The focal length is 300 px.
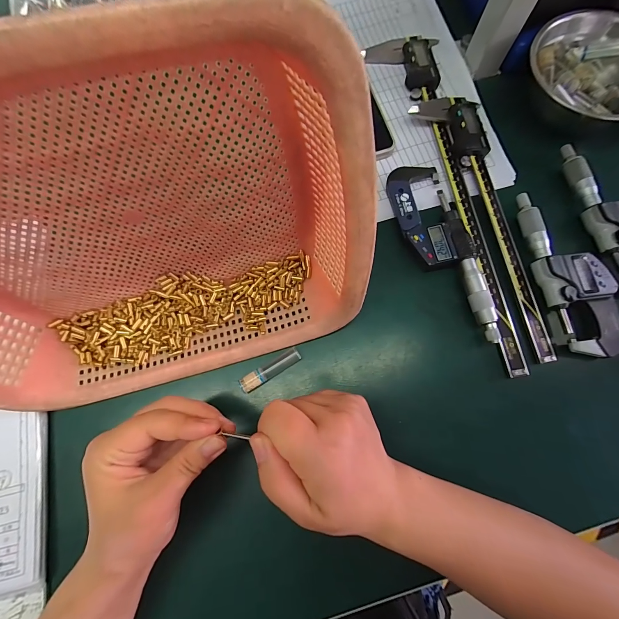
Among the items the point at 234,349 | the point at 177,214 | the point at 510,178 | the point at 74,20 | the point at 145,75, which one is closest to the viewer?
the point at 74,20

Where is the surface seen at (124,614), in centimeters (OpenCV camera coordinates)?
(-11.4, 18.9, 18.6)

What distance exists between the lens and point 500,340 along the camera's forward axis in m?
0.255

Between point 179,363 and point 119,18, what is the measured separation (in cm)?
22.1

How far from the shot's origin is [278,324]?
0.873ft

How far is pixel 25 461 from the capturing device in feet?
0.799

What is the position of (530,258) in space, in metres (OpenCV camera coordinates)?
(0.201, -0.046, 0.270)

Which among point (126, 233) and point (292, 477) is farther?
point (126, 233)

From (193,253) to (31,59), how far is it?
0.163m

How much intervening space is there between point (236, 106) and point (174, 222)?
0.309ft

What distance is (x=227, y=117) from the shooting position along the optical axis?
0.564 ft

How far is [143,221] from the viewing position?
219 millimetres

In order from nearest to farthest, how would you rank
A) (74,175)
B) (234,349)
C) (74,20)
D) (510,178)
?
(74,20) < (74,175) < (234,349) < (510,178)

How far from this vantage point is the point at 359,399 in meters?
0.200

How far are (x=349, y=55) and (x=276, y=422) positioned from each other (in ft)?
0.532

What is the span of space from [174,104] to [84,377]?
0.741ft

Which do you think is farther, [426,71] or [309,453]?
[426,71]

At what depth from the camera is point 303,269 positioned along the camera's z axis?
271 millimetres

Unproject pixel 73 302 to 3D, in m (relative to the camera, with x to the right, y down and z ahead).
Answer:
(-0.193, -0.005, 0.253)

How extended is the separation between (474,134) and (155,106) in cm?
29.0

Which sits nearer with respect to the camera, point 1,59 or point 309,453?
point 1,59

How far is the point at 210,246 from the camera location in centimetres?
24.7

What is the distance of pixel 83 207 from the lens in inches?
7.95
